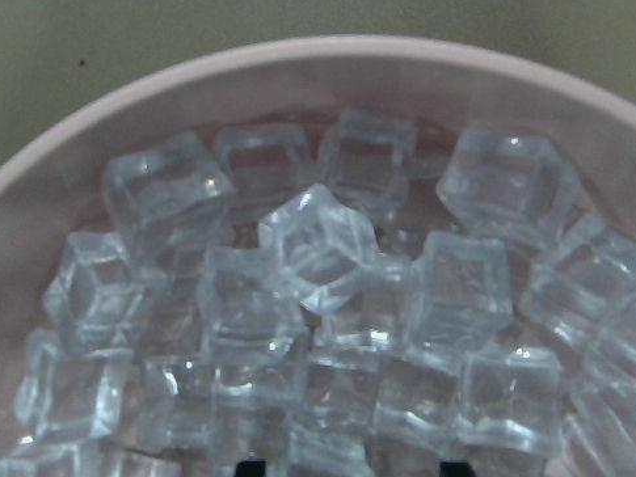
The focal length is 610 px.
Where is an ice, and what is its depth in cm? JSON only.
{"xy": [510, 186], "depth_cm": 13.8}
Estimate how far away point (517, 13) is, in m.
0.199
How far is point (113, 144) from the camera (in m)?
0.122
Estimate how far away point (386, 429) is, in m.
0.167
